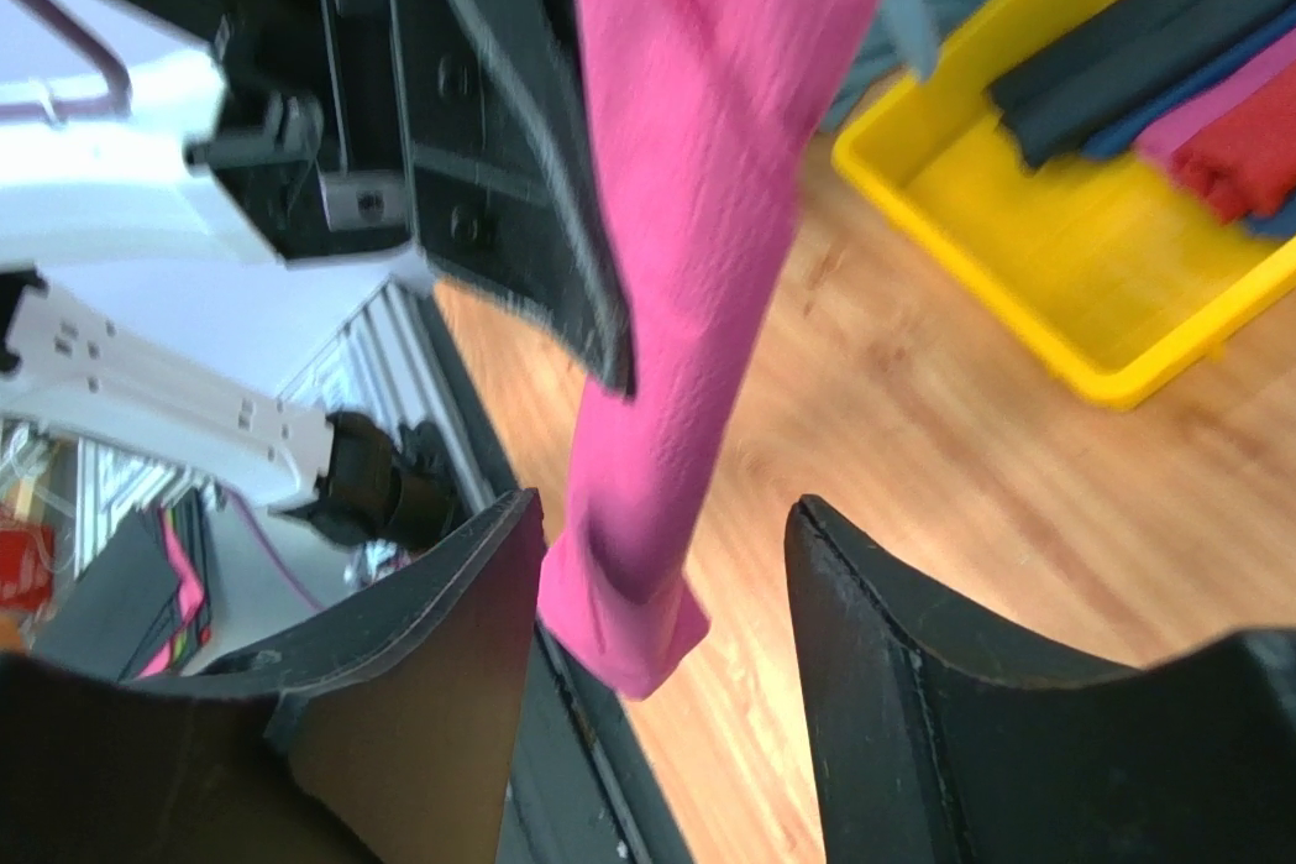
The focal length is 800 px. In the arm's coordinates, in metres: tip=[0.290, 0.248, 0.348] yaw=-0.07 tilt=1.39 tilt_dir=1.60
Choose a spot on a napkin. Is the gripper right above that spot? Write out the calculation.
Napkin: pixel (670, 346)
Going straight down, the gripper lands at: (658, 507)
Gap right in the picture ≈ 0.019 m
Gap up in the picture ≈ 0.013 m
Picture right, in the arm's axes = (cos(yaw), sin(yaw)) = (cos(-0.07), sin(-0.07)) = (0.998, -0.070)
Picture up, in the arm's axes = (-sin(yaw), cos(yaw)) = (0.070, 0.998)
Move = gap right · picture right + gap up · picture up = 0.019 · (0.998, -0.070) + 0.013 · (0.070, 0.998) = (0.020, 0.012) m
Goal = tip + move = (0.290, 0.248) + (0.020, 0.012) = (0.310, 0.260) m
Length of the move = √(0.020² + 0.012²) = 0.023 m
Lined up (within 0.02 m)? 0.023 ≥ 0.02, so no
